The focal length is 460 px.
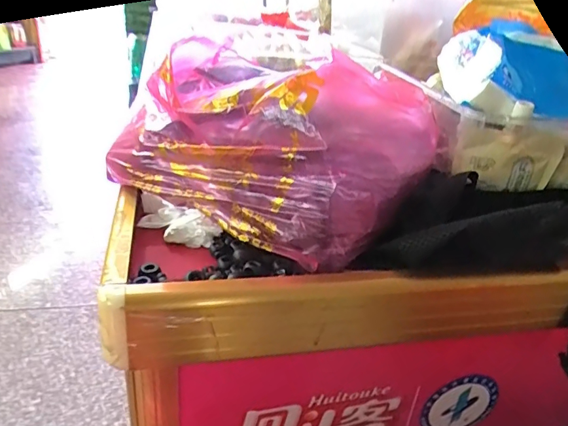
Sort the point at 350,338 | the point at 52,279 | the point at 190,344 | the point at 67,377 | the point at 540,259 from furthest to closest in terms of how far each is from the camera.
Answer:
the point at 52,279
the point at 67,377
the point at 540,259
the point at 350,338
the point at 190,344

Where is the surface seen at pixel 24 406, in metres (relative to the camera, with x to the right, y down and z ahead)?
(-0.600, 0.449, 1.062)

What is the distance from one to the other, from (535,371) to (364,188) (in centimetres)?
30.4

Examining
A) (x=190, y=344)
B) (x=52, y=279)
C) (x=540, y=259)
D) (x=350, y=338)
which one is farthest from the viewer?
(x=52, y=279)

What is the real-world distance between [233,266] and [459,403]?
301 millimetres

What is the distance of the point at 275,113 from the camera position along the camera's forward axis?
1.169 ft

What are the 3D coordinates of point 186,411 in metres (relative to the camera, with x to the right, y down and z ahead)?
(-0.086, 0.174, 0.402)

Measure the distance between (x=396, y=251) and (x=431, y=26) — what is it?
39.5cm

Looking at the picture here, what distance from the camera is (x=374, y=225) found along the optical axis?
15.41 inches

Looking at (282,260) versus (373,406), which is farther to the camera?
(373,406)

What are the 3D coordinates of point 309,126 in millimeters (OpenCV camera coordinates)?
(20, -66, 347)

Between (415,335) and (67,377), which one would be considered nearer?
(415,335)

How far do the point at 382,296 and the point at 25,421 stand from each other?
1.02 metres

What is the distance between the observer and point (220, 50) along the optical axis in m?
0.48

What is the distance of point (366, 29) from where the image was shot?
0.90 meters

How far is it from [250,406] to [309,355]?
0.276 ft

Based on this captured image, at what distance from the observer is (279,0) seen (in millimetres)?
1471

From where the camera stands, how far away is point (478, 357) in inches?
18.22

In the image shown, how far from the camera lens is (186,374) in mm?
369

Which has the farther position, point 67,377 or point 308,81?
point 67,377

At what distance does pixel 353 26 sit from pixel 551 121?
575mm

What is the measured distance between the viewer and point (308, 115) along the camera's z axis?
35.0 cm

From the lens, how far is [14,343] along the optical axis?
1243mm
